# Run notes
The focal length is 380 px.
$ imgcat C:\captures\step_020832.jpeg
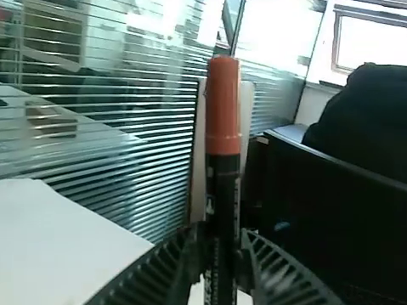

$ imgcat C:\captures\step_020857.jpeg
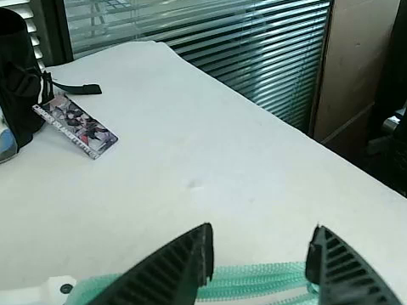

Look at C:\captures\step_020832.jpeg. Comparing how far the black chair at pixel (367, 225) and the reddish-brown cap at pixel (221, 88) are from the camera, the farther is the black chair.
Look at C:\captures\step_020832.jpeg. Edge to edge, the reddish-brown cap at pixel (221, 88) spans 1.0 cm.
